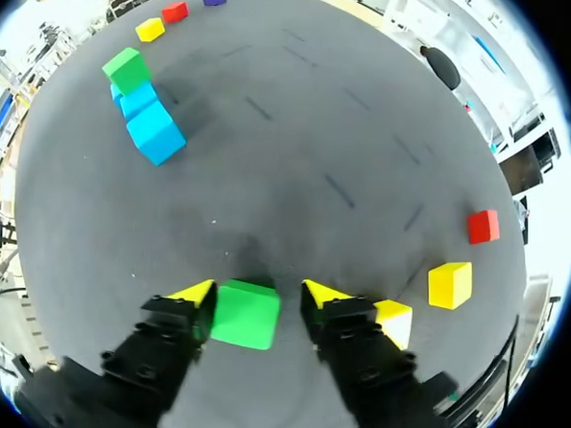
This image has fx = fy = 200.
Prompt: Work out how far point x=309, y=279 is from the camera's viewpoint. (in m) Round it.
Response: about 0.12m

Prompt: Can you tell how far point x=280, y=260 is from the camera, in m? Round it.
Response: about 0.13m

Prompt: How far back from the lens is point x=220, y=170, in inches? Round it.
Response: about 5in

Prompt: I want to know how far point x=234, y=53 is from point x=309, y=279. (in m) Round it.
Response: about 0.23m

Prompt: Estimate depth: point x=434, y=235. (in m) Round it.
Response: about 0.14m

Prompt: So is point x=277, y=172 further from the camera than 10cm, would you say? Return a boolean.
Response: true

